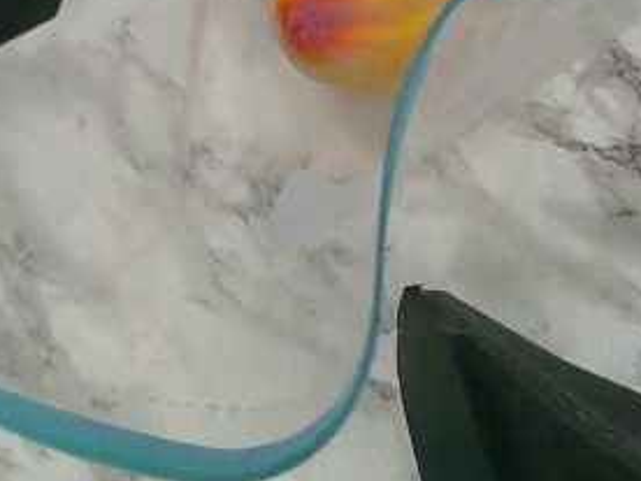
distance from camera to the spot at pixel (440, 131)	396 millimeters
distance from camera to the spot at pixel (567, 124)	384 millimeters
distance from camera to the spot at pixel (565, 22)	388 millimeters
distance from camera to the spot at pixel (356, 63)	387 millimeters
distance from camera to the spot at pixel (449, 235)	390 millimeters
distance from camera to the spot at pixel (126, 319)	420 millimeters
